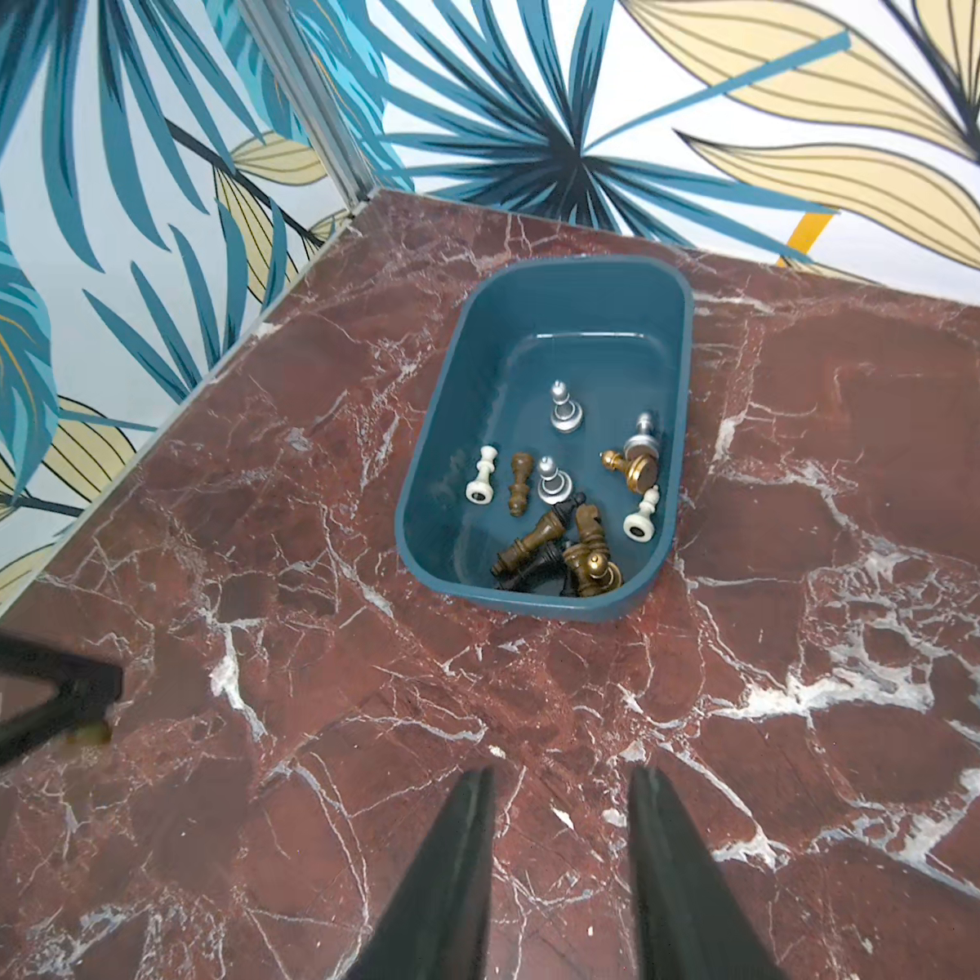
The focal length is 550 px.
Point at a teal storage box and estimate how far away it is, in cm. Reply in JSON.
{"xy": [579, 321], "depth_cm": 44.3}
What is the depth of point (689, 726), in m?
0.306
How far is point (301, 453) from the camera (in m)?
0.463
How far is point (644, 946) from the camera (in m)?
0.082
